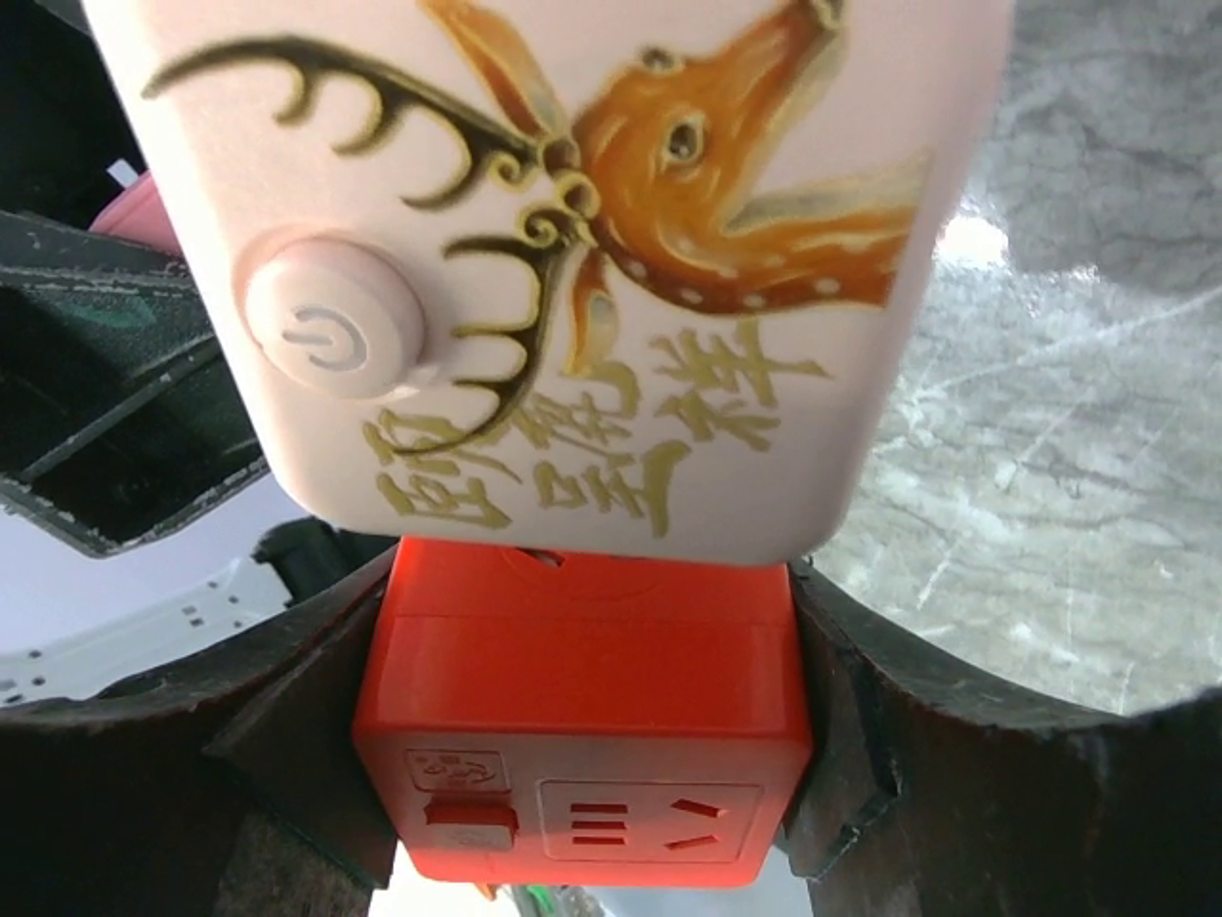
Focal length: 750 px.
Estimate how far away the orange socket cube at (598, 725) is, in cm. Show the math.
Actual size ≈ 5.6 cm
Edge pixels: (358, 708), (810, 741)
Apparent size = √((810 − 358)² + (741 − 708)²) = 453 px
Distance = focal length × actual size / apparent size = 750 × 5.6 / 453 = 9.3 cm
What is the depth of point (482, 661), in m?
0.096
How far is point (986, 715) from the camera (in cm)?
6.1
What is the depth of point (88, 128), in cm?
16.4
